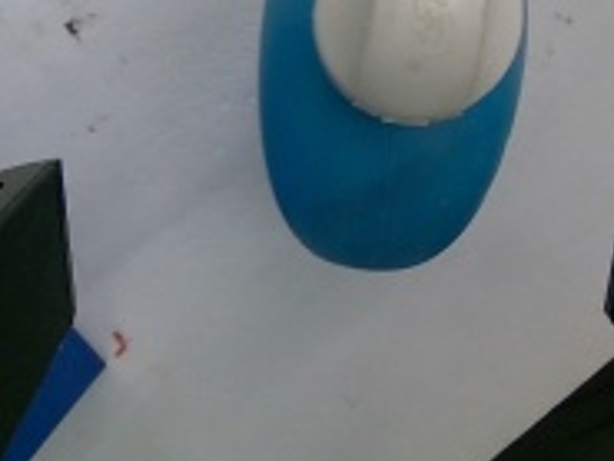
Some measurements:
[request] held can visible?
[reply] No
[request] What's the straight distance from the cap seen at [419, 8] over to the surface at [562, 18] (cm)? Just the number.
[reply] 22.0
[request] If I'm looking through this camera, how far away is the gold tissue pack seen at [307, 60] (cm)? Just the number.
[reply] Gold tissue pack not visible
